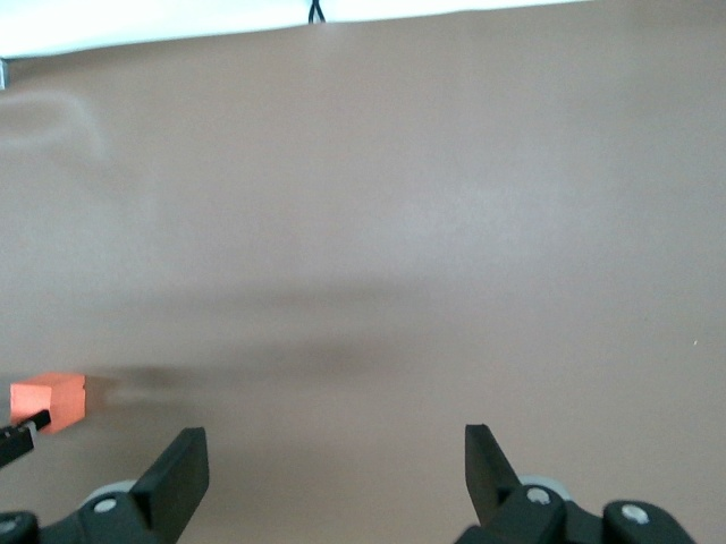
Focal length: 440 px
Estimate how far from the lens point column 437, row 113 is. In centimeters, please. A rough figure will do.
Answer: The camera sees point column 437, row 113 at a depth of 56 centimeters.
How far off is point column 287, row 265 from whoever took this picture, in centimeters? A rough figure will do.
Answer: Relative to the camera, point column 287, row 265 sits at a depth of 59 centimeters.
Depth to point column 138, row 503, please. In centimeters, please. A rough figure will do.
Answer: Point column 138, row 503 lies at roughly 11 centimeters from the camera.
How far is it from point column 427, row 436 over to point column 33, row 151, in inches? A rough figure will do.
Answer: The direct distance between point column 427, row 436 and point column 33, row 151 works out to 27 inches.
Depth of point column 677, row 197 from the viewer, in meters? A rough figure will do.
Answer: Point column 677, row 197 appears at a camera distance of 0.54 meters.
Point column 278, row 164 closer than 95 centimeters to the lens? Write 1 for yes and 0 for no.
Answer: 1
